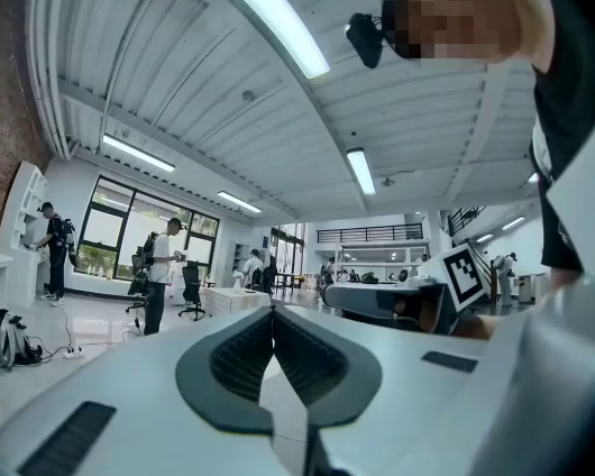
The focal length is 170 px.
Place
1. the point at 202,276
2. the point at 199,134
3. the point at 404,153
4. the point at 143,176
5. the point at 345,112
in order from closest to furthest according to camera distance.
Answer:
the point at 345,112 → the point at 199,134 → the point at 404,153 → the point at 143,176 → the point at 202,276

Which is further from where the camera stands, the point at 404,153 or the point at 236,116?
the point at 404,153

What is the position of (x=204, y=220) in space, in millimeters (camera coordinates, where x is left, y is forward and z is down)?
(2567, 4251, -473)

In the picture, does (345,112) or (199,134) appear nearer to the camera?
(345,112)

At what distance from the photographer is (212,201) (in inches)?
161.79

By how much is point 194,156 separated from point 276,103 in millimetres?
1459

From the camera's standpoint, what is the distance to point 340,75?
1114mm

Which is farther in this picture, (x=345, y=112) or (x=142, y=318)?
(x=142, y=318)

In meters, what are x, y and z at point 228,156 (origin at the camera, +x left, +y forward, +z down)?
(1.036, 2.282, -1.256)

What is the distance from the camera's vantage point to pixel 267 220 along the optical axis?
15.228 ft

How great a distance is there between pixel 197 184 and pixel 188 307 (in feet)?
8.808

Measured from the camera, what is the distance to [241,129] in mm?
1760

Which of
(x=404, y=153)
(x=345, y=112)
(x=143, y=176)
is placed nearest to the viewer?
(x=345, y=112)

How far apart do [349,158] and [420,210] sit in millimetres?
2578

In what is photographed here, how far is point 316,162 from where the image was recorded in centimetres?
241.7

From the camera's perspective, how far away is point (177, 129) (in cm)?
162.0

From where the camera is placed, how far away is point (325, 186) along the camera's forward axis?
3040mm

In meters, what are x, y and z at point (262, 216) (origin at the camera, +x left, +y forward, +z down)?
(0.988, 4.646, -0.618)

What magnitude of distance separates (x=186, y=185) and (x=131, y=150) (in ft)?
6.053

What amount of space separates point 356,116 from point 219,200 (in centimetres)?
368.0

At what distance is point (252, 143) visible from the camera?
201.0 cm

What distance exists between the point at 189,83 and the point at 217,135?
0.788 meters

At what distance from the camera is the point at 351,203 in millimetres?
3890
